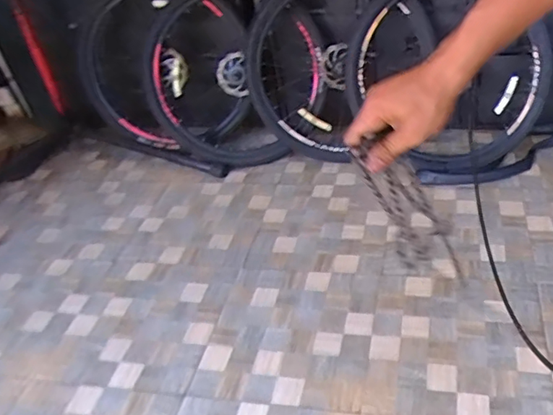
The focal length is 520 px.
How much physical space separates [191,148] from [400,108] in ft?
5.092

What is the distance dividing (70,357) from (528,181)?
1.394m

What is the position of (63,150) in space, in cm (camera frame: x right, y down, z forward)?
(-83.7, -22.9, 218.8)

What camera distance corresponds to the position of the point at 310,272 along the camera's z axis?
144.9 centimetres

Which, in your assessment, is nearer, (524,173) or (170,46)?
(524,173)

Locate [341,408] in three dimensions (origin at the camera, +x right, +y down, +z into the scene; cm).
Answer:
(14.1, 42.8, 112.3)

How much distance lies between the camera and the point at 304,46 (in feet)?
5.727

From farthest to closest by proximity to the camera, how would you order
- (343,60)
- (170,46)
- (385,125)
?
(170,46) → (343,60) → (385,125)

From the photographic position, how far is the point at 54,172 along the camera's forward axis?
82.44 inches

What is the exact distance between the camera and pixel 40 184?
2.062 metres

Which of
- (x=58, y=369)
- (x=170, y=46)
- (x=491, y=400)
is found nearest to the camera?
(x=491, y=400)

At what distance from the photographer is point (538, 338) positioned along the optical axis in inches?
44.94

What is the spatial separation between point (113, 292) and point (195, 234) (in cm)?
29.1

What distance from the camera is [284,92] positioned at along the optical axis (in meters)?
1.803

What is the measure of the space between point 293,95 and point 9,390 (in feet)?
3.819

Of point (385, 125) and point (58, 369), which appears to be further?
point (58, 369)

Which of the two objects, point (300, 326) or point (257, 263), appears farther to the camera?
point (257, 263)

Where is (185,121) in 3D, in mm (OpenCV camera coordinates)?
(-319, -307, 1903)

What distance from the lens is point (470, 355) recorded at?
1140mm

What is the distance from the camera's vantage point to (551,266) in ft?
4.214

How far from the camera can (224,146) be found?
194.5 cm

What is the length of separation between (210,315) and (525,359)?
77.4cm

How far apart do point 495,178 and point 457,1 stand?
0.570m
